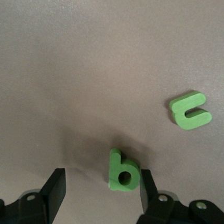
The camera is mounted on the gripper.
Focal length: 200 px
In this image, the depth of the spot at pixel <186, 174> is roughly 159 mm.
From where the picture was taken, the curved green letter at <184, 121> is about 140 mm away.
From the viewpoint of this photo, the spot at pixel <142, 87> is 144 mm away.
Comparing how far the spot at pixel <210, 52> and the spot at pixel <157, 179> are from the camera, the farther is the spot at pixel <157, 179>.
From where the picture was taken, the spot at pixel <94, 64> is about 142 mm away.
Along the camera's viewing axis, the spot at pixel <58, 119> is 153 mm out.
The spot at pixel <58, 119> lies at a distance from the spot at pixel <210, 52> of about 119 mm.
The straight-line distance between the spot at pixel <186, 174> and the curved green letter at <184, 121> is 48 mm.
